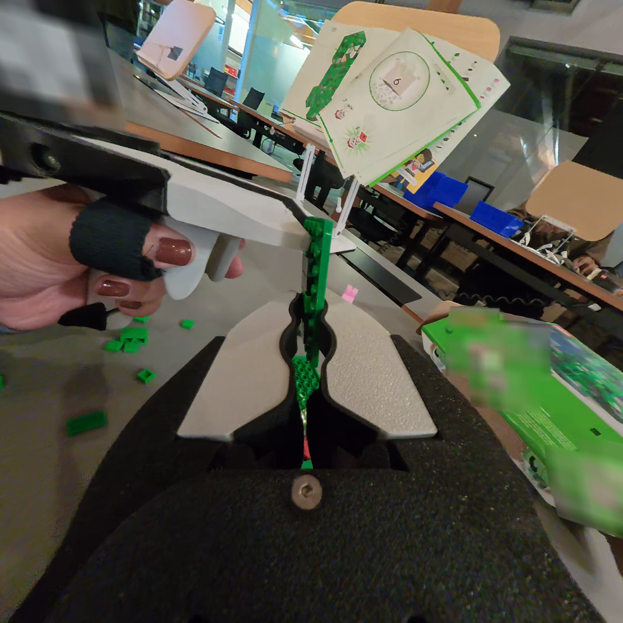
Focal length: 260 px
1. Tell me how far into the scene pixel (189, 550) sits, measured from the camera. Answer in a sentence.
The camera is 4.3 centimeters from pixel (189, 550).
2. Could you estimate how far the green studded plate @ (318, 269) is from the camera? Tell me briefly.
Approximately 10.4 centimeters.
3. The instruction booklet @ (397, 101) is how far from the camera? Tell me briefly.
Around 38.5 centimeters.
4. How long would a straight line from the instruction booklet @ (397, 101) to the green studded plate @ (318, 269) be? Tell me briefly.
Somewhere around 42.4 centimeters.
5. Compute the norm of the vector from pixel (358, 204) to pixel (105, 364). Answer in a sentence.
My estimate is 294.9 centimeters.
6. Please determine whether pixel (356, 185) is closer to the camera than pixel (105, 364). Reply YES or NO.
NO
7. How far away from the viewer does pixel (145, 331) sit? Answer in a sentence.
It's roughly 19.9 centimeters from the lens.
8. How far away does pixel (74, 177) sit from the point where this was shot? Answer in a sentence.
The depth is 8.8 centimeters.
